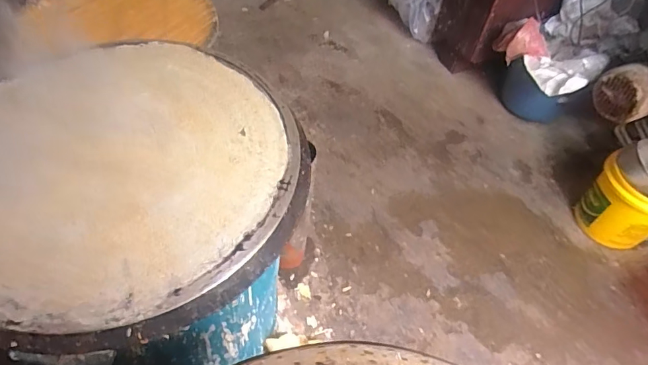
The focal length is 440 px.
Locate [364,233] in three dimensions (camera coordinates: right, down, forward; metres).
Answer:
(0.137, 0.180, 1.530)

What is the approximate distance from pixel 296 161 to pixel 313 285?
0.740 metres

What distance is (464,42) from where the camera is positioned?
6.488 feet

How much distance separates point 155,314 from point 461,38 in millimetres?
1828

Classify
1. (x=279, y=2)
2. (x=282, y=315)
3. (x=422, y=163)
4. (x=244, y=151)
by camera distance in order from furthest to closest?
(x=279, y=2)
(x=422, y=163)
(x=282, y=315)
(x=244, y=151)

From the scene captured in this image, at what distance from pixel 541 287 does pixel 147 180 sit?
132.2 cm

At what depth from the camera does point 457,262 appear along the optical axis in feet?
4.890

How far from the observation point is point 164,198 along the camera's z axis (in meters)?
0.662

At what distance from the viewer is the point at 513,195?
1704 mm

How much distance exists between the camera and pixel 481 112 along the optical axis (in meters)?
1.970

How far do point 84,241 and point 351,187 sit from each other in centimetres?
114.0

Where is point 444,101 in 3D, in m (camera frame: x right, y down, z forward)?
(0.514, -0.347, 1.949)

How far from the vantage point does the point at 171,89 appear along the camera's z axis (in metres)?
0.820

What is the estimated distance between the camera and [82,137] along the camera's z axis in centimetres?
69.5

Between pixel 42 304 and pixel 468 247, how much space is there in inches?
51.58

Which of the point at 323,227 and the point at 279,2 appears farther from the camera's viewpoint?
the point at 279,2

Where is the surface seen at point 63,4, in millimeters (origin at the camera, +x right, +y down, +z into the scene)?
(-824, -561, 1330)

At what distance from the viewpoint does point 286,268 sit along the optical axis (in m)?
1.405

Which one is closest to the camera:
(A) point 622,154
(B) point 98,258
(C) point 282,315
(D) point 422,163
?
(B) point 98,258

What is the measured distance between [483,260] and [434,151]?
1.587 ft

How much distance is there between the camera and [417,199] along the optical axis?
5.403ft

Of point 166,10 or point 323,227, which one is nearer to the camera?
point 166,10
